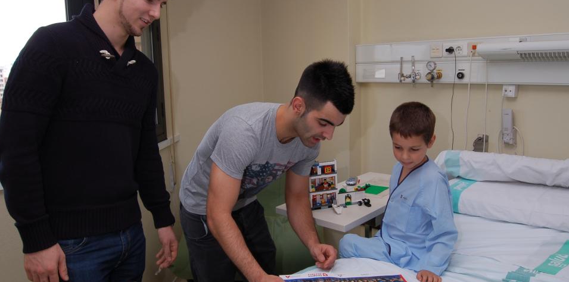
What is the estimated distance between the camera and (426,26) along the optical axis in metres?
2.61

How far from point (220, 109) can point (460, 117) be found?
5.17 ft

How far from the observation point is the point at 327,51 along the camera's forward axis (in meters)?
2.97

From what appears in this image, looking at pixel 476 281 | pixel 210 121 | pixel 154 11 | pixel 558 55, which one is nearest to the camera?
pixel 154 11

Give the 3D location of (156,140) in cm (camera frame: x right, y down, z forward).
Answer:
(-42, 0, 143)

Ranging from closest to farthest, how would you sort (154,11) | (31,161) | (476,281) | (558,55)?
1. (31,161)
2. (154,11)
3. (476,281)
4. (558,55)

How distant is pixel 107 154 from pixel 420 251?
42.3 inches

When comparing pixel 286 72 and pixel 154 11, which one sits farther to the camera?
pixel 286 72

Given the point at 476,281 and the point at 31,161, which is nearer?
the point at 31,161

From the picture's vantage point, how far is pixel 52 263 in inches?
40.2

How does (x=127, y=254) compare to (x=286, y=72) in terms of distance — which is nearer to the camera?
(x=127, y=254)

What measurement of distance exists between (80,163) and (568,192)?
1.90 meters

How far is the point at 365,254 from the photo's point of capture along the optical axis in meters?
1.59

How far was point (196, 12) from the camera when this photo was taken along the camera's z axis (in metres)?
2.83

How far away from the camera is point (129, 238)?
122cm

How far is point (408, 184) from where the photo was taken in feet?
5.34

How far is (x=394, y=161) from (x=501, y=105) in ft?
2.49

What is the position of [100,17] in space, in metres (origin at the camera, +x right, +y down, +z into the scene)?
(-0.49, -0.33, 1.16)

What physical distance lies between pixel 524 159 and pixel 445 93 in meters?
0.69

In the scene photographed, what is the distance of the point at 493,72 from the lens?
2313 millimetres

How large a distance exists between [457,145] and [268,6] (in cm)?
170

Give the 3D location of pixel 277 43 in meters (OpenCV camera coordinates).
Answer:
(-0.05, -0.73, 3.27)

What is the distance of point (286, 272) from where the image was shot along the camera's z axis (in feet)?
7.94
